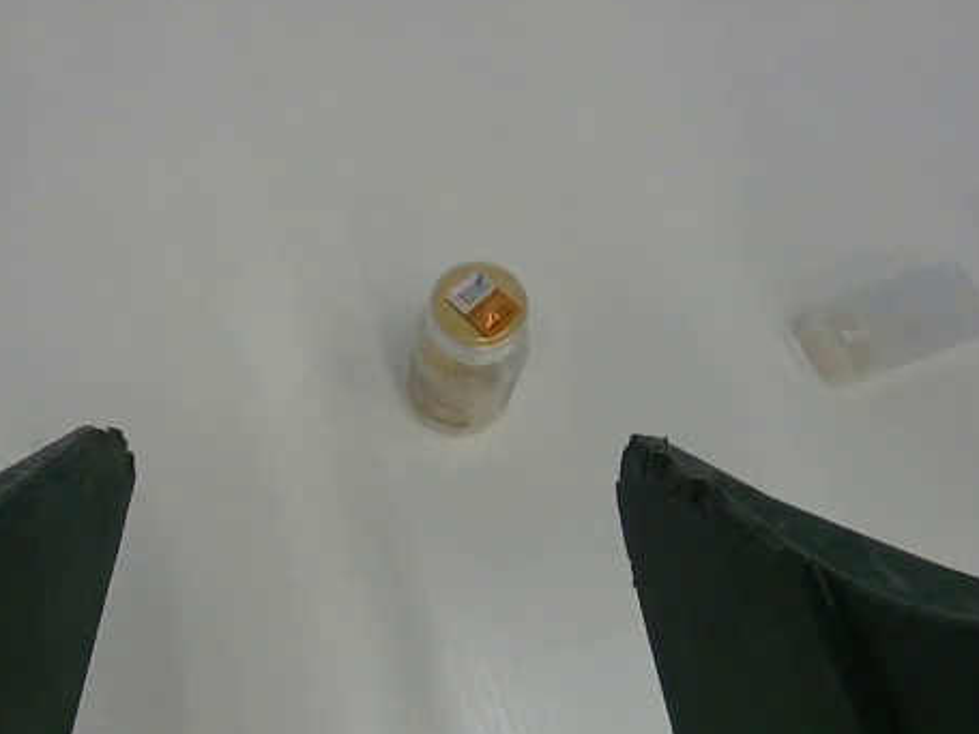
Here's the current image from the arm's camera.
> You're trying to reach the small amber vial at (471, 327). Move left or right?
a. right
b. left
a. right
> depth from camera for the small amber vial at (471, 327)
a. 32.9 cm
b. 22.7 cm
c. 15.7 cm
d. 47.5 cm
a. 32.9 cm
